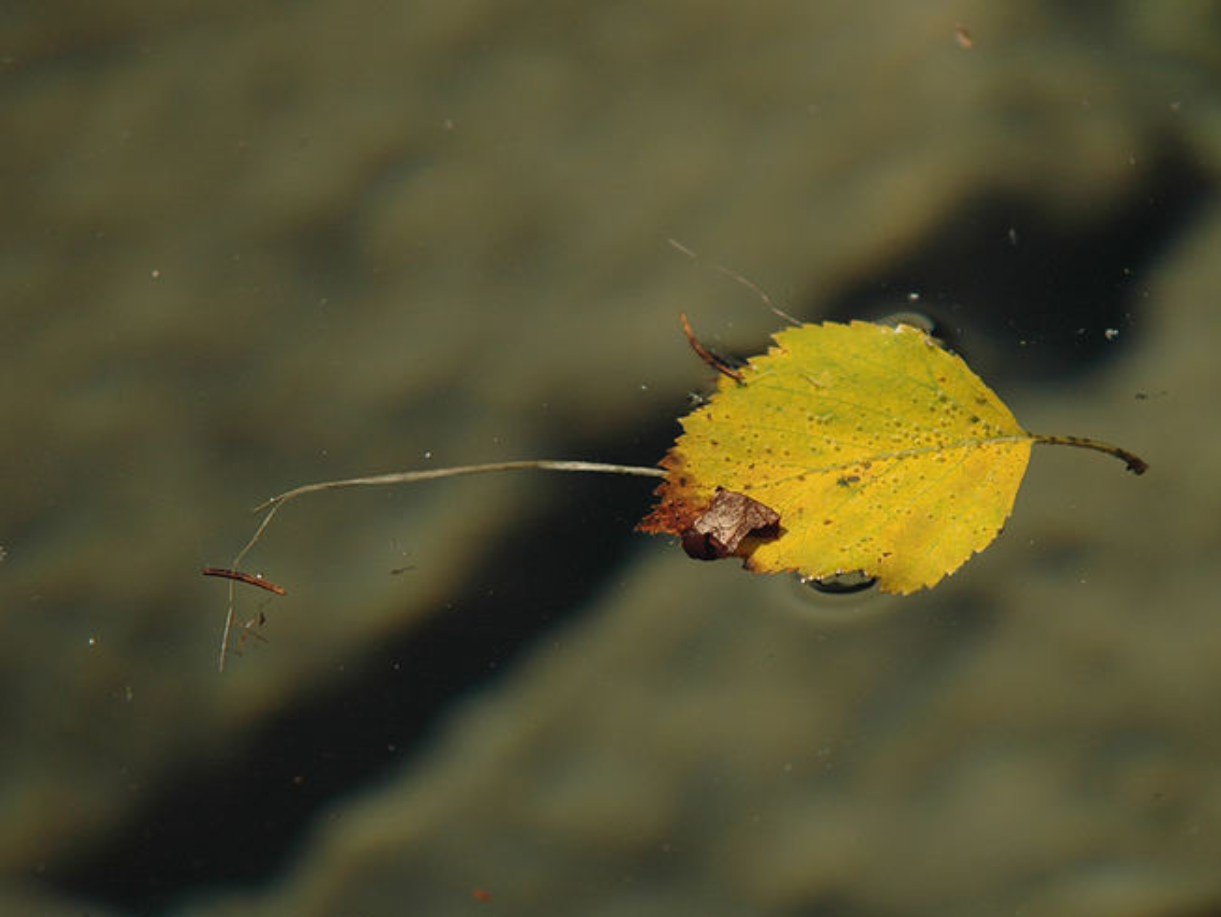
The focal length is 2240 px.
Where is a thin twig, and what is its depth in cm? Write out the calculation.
Pixel: (402, 479)
Endpoints: (204, 572), (663, 471)
Apparent size = sqrt((663 - 204)^2 + (572 - 471)^2) = 470 px
Real size ≈ 4.9 cm
Distance from the camera = focal length * real size / apparent size = 2240 * 4.9 / 470 = 23.4 cm
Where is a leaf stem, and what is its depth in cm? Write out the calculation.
Pixel: (1098, 447)
Endpoints: (1033, 436), (1149, 467)
Apparent size = sqrt((1149 - 1033)^2 + (467 - 436)^2) = 120 px
Real size ≈ 1.2 cm
Distance from the camera = focal length * real size / apparent size = 2240 * 1.2 / 120 = 22.4 cm
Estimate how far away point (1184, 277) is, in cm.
23.5
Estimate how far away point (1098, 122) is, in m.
0.235
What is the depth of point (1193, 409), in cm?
23.3
